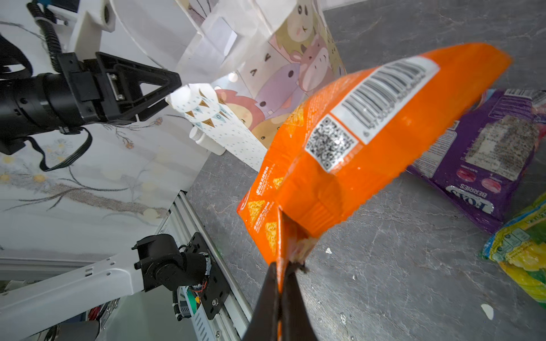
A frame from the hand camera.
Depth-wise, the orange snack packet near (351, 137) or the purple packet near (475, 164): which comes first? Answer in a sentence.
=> Between the orange snack packet near (351, 137) and the purple packet near (475, 164), the one that comes first in depth is the orange snack packet.
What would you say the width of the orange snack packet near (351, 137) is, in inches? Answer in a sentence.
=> The width of the orange snack packet near (351, 137) is 2.0 inches.
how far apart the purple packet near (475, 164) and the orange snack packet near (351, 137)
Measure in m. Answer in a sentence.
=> Taking depth into account, the purple packet near (475, 164) and the orange snack packet near (351, 137) are 0.247 metres apart.
